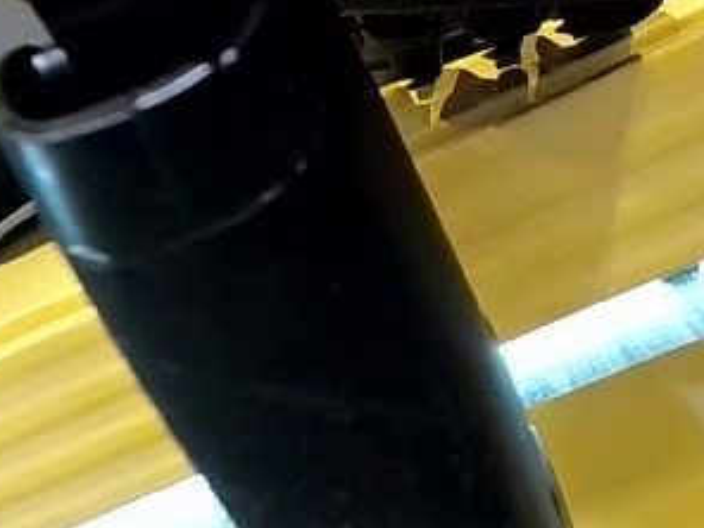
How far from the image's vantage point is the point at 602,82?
0.432 ft

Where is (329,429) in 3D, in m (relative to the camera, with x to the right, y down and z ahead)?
(-0.002, 0.015, 0.066)

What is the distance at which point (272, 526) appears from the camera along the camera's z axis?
0.072 m

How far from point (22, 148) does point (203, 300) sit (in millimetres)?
18

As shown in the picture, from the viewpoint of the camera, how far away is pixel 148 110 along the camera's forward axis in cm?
5.5

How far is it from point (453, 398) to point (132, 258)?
0.103ft

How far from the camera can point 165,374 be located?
6.6cm

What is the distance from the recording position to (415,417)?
67mm

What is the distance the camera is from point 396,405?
67mm

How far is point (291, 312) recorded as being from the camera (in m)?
0.062

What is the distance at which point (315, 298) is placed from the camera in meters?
0.062

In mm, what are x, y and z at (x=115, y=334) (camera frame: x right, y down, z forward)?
(-20, 6, 66)

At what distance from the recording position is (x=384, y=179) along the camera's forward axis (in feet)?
0.209

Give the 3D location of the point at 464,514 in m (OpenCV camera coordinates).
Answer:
(0.012, 0.025, 0.072)
